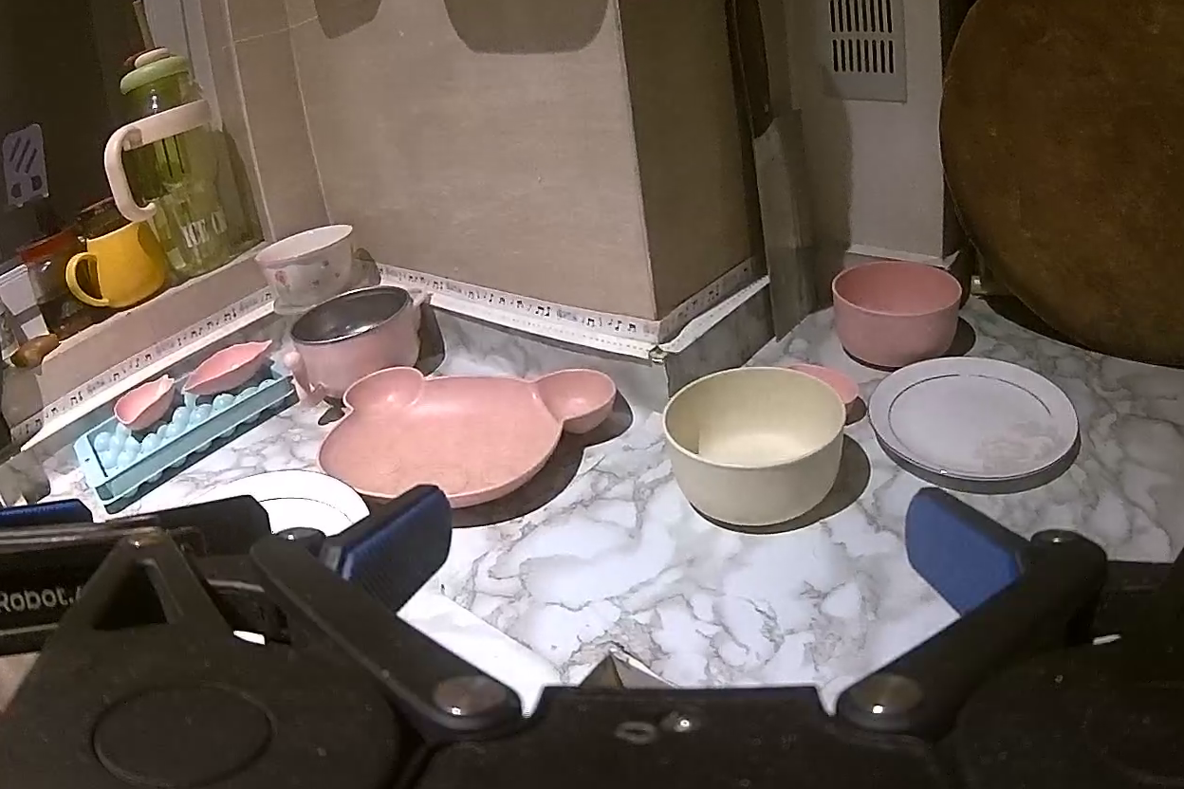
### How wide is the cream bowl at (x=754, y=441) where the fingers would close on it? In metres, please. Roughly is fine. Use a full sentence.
Side to side, the width of the cream bowl at (x=754, y=441) is about 0.11 metres.

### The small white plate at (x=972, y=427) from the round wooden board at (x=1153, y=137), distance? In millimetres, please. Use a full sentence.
The small white plate at (x=972, y=427) and the round wooden board at (x=1153, y=137) are 266 millimetres apart.

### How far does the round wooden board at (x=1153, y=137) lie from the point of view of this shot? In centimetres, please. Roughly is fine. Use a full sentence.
The distance from the camera to the round wooden board at (x=1153, y=137) is 44 centimetres.

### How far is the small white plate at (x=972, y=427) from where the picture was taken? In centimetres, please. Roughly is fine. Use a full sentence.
The small white plate at (x=972, y=427) appears at a camera distance of 47 centimetres.

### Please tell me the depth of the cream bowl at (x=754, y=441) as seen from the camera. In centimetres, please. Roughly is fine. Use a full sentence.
Relative to the camera, the cream bowl at (x=754, y=441) sits at a depth of 49 centimetres.

